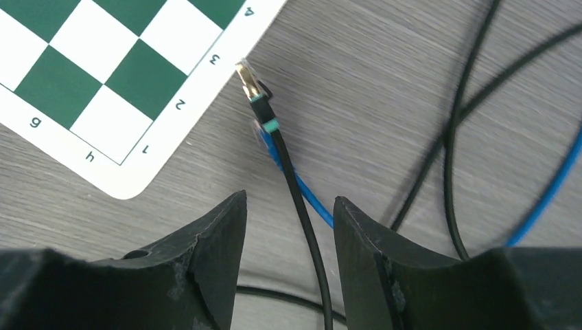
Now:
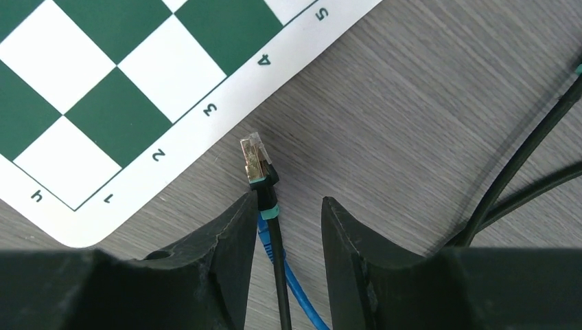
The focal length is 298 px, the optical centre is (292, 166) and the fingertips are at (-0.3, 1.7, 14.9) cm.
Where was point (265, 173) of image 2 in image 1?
[261, 92]
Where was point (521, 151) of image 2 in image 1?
[475, 50]
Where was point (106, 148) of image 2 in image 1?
[139, 105]
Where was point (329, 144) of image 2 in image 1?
[315, 72]
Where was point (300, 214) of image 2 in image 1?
[303, 137]
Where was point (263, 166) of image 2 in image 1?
[258, 87]
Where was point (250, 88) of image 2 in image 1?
[242, 36]
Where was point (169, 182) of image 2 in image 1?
[192, 127]
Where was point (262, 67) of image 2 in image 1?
[248, 17]
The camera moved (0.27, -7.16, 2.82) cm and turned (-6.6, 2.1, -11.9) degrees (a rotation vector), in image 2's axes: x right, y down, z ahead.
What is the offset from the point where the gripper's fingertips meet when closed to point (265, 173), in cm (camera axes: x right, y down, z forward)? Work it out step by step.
In image 1: (261, 92)
Lens distortion: small
With the camera's turn undone = (261, 92) rotated by (6.6, -2.1, 11.9) degrees = (269, 48)
Disparity in y = 48 - 173 = -125 px
Pixels from centre = 48 - 166 = -118 px
Depth = (focal length × move down - pixels from centre × move ahead) / disparity = (298 × (-7.16) - (-118) × 2.82) / (-125) = (-2133.68 - (-332.76)) / (-125) = -1800.92 / (-125) = 14.4 cm
Right of the camera = (x - centre x) × depth / focal length = (265 - 292) × 14.4 / 298 = -1.3 cm
Down from the camera = (y - centre y) × depth / focal length = (173 - 166) × 14.4 / 298 = 0.3 cm
From the fingertips = (right, down, depth) - fingertips = (-1.3, 0.3, 14.4) - (-0.3, 1.7, 14.9) = (-1.0, -1.4, -0.5) cm
Is that point where the fingertips would close? maybe
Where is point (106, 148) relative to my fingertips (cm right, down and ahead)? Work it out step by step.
In image 1: (139, 105)
Lens distortion: small
With the camera's turn undone = (139, 105) rotated by (6.6, -2.1, 11.9) degrees = (139, 33)
Disparity in y = 33 - 148 = -115 px
Pixels from centre = 33 - 166 = -133 px
Depth = (focal length × move down - pixels from centre × move ahead) / disparity = (298 × (-7.16) - (-133) × 2.82) / (-115) = (-2133.68 - (-375.06)) / (-115) = -1758.62 / (-115) = 15.3 cm
Right of the camera ≈ -9.7 cm
Down from the camera ≈ -0.9 cm
From the fingertips = (right, down, depth) - fingertips = (-9.7, -0.9, 15.3) - (-0.3, 1.7, 14.9) = (-9.4, -2.6, 0.4) cm
Is that point where the fingertips would close? no
